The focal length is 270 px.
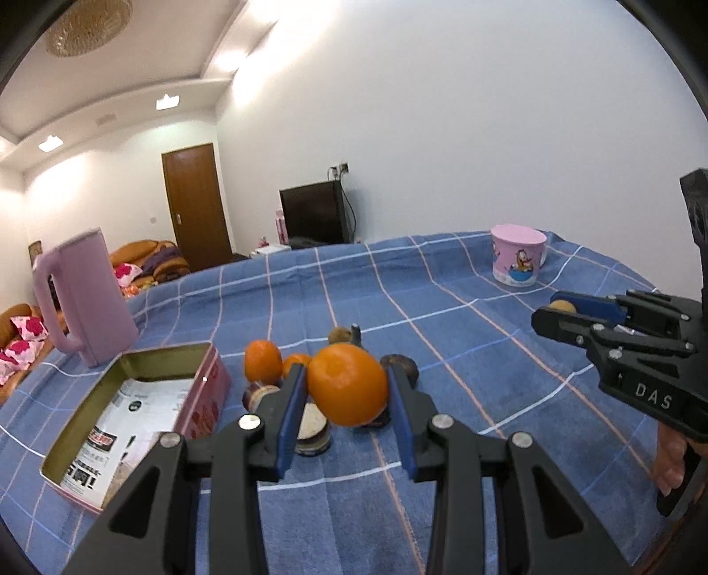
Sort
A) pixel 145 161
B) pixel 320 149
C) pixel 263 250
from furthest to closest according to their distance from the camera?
pixel 145 161 → pixel 263 250 → pixel 320 149

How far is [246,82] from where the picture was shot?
7.275ft

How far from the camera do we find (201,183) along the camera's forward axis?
3570 millimetres

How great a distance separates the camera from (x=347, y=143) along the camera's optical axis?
153.0cm

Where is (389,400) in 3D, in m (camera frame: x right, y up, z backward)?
(0.019, -0.042, -0.110)

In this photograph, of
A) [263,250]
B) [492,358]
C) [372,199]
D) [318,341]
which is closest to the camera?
[492,358]

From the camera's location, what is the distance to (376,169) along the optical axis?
1.452 m

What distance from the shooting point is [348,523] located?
12.1 cm

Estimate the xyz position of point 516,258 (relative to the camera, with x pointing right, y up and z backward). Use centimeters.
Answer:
(26.9, 7.0, -36.3)

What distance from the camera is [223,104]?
2911 millimetres

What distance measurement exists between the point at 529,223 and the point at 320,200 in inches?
51.34

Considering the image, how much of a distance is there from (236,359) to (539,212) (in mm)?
1136

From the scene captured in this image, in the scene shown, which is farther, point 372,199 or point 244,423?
point 372,199

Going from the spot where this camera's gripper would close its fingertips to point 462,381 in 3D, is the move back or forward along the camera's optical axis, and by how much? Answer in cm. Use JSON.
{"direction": "forward", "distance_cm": 9.1}

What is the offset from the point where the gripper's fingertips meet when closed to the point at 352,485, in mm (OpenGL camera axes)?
(4, -85, -17)

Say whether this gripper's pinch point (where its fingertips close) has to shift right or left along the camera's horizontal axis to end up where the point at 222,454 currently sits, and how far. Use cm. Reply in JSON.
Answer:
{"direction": "left", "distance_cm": 3.4}

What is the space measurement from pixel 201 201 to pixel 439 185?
3.855m

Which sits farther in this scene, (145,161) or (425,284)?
(145,161)

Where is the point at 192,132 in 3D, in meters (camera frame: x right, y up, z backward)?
(-2.459, 2.710, -3.184)

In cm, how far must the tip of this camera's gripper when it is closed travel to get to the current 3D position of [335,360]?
2.2

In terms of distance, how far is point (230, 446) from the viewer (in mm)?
64

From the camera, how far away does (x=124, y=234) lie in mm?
2920

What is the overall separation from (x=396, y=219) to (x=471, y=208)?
487mm

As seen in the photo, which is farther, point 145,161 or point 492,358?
point 145,161

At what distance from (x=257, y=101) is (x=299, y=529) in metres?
3.187

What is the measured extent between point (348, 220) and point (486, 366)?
1652 mm

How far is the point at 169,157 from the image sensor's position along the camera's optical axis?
10.096 feet
